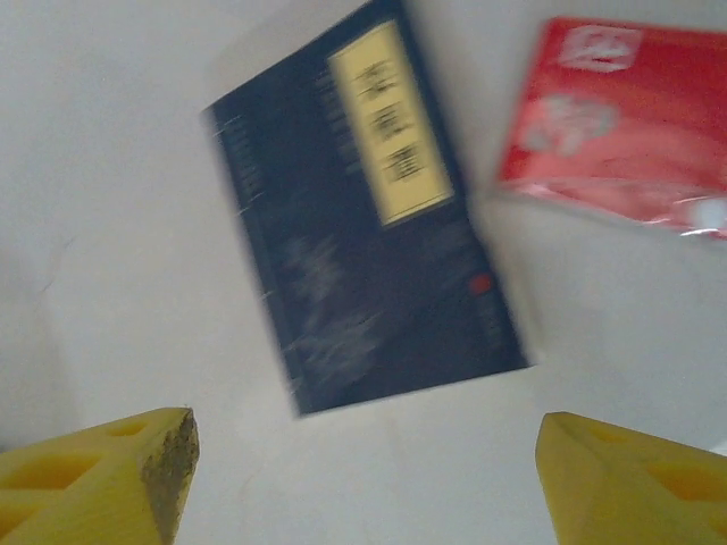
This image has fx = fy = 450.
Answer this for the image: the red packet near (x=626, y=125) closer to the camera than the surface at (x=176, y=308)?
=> Yes
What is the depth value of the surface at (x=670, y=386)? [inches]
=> 7.2 in
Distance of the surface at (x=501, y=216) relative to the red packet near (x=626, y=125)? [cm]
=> 6.1 cm
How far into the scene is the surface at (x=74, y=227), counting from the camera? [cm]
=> 31.4 cm
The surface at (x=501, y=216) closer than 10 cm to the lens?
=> No
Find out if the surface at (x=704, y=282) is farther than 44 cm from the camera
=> No
